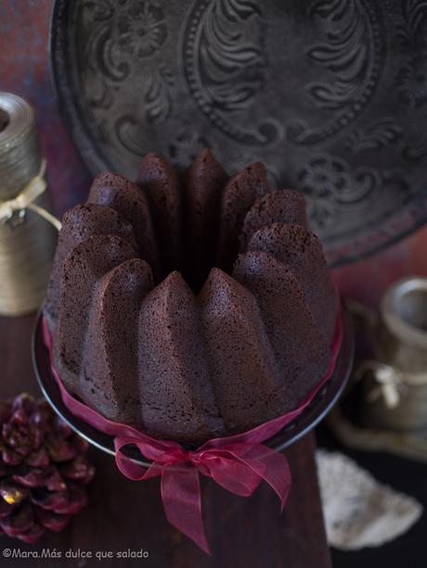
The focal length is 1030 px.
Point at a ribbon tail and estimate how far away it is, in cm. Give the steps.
Pixel: (184, 503)
Endpoints: (170, 468), (207, 553)
Size in the image = √((207 − 170)² + (553 − 468)²) = 93 px
Real size ≈ 7.2 cm
Depth = focal length × real size ÷ size in the image = 1030 × 7.2 ÷ 93 = 79.7 cm
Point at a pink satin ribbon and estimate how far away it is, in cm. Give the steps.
Pixel: (204, 460)
Endpoints: (65, 404), (285, 460)
Size in the image = √((285 − 65)² + (460 − 404)²) = 227 px
Real size ≈ 17.4 cm
Depth = focal length × real size ÷ size in the image = 1030 × 17.4 ÷ 227 = 79.0 cm
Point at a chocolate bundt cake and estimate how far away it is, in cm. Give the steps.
Pixel: (191, 300)
Endpoints: (55, 264), (330, 336)
Size in the image = √((330 − 55)² + (336 − 264)²) = 284 px
Real size ≈ 21.5 cm
Depth = focal length × real size ÷ size in the image = 1030 × 21.5 ÷ 284 = 78.0 cm
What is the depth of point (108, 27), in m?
0.893
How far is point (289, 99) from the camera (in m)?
0.950
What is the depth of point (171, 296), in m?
0.736
